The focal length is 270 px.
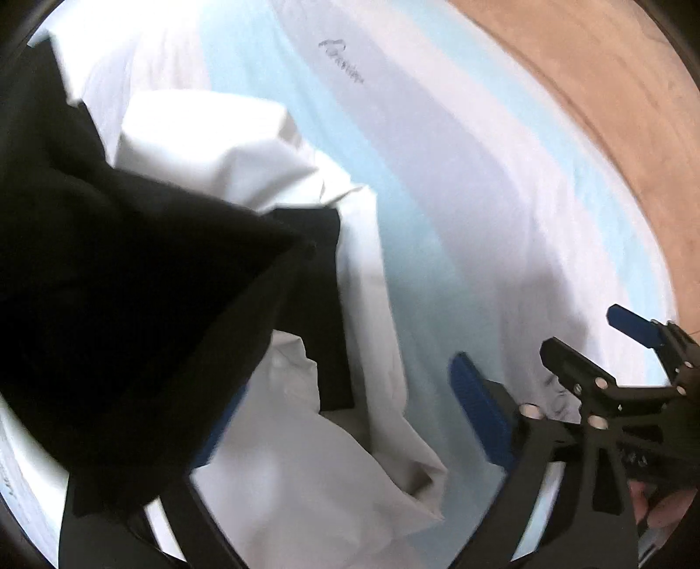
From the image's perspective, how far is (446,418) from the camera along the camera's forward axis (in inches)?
6.55

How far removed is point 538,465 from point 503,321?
0.15 m

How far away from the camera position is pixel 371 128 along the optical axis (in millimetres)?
221

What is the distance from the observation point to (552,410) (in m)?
0.17

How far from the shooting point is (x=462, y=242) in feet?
0.63

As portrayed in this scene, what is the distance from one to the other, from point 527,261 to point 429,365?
0.424 ft

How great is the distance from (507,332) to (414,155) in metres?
0.17

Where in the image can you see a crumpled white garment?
[280, 437]

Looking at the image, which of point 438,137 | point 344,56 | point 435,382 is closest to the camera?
point 435,382

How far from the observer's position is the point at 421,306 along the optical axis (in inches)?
7.01

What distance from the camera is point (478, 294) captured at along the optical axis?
0.596 ft

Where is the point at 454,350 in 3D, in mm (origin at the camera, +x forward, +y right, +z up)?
(174, 76, -44)

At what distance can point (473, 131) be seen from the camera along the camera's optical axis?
0.22 metres

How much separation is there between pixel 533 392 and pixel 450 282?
0.394ft

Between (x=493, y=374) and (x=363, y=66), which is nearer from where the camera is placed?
(x=493, y=374)

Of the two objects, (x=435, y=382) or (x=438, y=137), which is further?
(x=438, y=137)

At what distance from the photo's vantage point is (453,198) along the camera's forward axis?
0.661ft

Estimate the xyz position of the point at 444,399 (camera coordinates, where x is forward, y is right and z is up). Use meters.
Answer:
(0.168, 0.069, -0.079)
